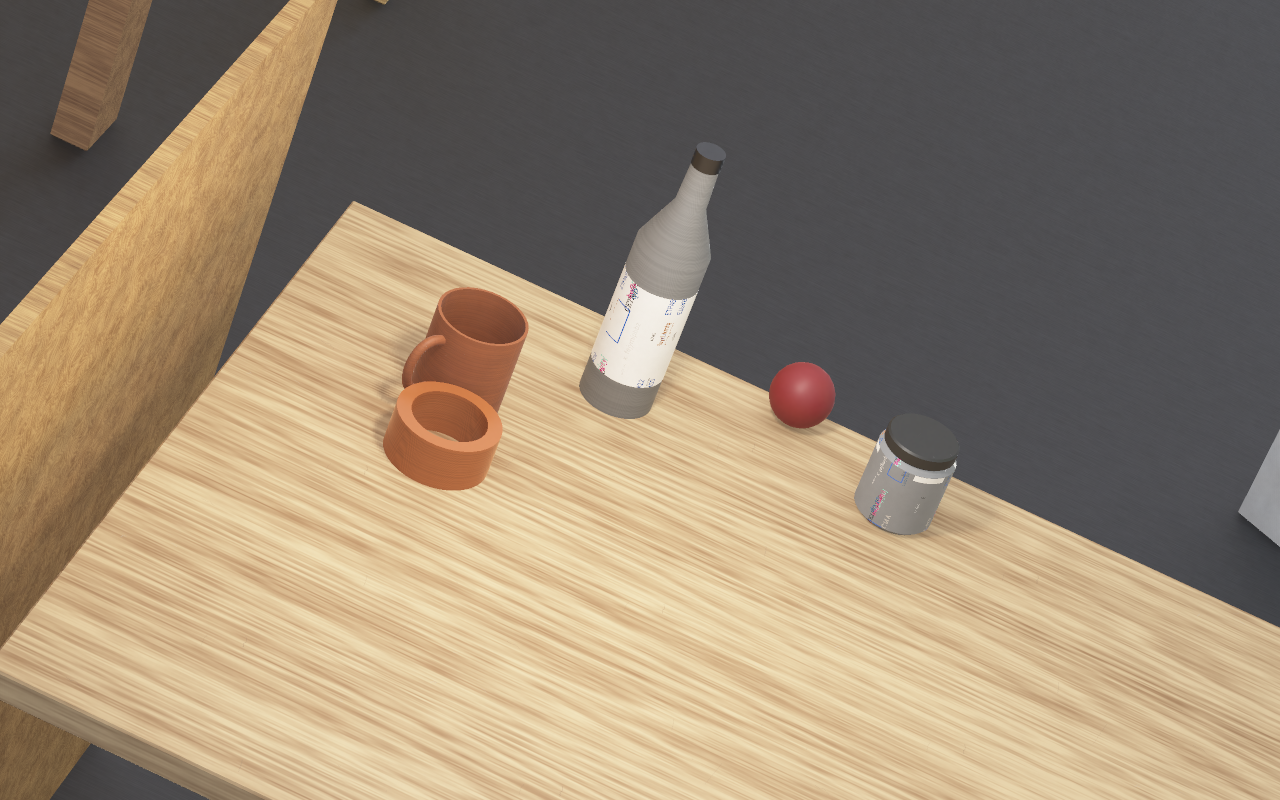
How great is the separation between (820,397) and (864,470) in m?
0.093

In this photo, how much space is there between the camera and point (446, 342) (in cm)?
423.3

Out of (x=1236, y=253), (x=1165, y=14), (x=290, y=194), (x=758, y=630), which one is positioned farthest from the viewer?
(x=1165, y=14)

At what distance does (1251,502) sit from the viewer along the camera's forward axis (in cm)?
607.8

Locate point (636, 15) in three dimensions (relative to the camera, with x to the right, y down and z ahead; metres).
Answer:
(-0.005, -0.579, 6.663)

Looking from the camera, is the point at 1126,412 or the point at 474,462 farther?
the point at 1126,412

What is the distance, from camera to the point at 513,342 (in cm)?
423.7

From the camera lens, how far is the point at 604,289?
604.4cm

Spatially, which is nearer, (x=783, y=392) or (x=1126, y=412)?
(x=783, y=392)

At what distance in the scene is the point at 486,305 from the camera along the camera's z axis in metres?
4.299

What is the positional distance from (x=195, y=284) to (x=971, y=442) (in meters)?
1.883

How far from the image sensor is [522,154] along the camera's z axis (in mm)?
6251

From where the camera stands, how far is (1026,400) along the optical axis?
242.45 inches

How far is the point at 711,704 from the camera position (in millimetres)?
4056

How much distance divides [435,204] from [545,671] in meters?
2.133

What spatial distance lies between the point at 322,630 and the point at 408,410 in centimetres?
30.4

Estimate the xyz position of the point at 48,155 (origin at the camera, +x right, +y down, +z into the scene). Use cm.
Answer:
(-78.5, -32.5, 587.8)
